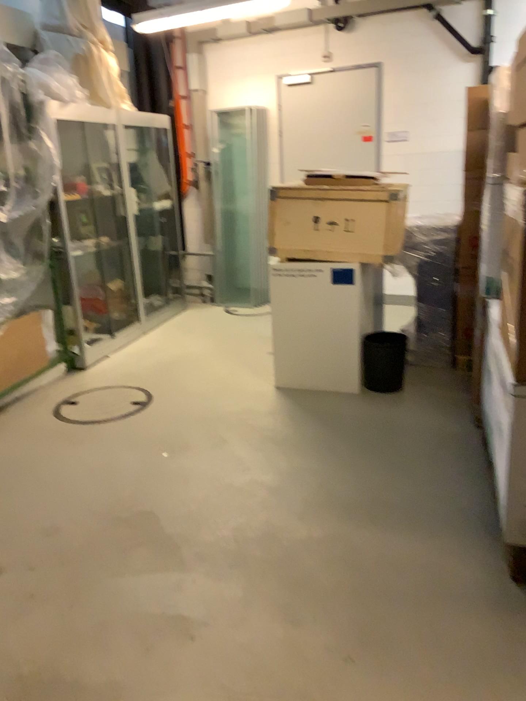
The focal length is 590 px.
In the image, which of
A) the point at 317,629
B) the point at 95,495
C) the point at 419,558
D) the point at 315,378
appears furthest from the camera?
the point at 315,378

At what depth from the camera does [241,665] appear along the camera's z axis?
1833 mm

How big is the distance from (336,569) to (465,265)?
2.44 metres

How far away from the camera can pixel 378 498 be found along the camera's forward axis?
2.69m

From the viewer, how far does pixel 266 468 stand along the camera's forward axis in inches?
118

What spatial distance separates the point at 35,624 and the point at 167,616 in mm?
461

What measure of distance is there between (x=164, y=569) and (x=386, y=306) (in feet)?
9.47

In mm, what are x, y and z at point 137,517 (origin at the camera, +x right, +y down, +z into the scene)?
(-562, 787, 2635)

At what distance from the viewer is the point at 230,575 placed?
2.23 meters

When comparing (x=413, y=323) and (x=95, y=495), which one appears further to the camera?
(x=413, y=323)

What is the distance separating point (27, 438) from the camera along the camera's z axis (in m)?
3.50

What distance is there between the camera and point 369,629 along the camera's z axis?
1.95m

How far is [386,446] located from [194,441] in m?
1.08

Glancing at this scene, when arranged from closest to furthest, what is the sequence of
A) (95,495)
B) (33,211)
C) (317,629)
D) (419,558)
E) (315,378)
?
(317,629), (419,558), (95,495), (315,378), (33,211)

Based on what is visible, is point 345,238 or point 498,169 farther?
point 345,238

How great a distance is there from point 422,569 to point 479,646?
0.38 meters

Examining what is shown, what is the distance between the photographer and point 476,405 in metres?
3.07

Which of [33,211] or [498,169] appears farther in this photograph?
[33,211]

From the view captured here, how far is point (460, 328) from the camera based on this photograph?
4109mm

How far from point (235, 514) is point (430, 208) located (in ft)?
8.54

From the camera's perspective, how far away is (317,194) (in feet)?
12.0

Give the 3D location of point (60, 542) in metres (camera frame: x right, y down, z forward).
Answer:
(-0.86, 0.85, 2.51)

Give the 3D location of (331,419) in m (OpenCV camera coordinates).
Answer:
(0.42, 0.46, 3.57)
